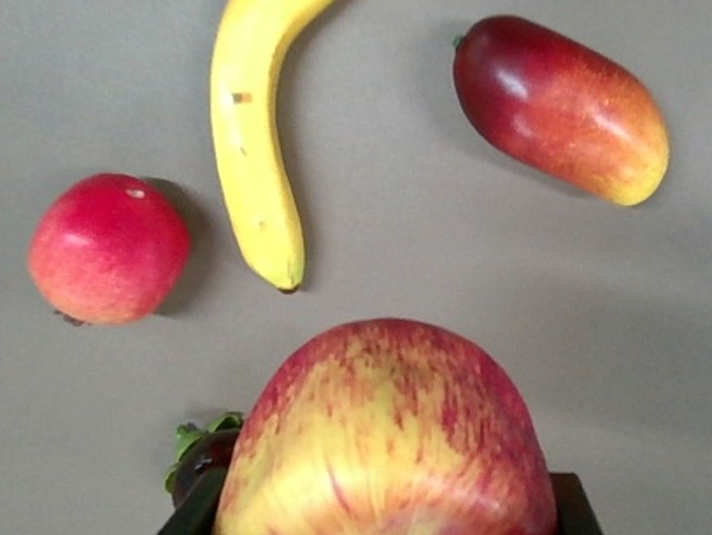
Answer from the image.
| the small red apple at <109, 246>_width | 7.6 cm |
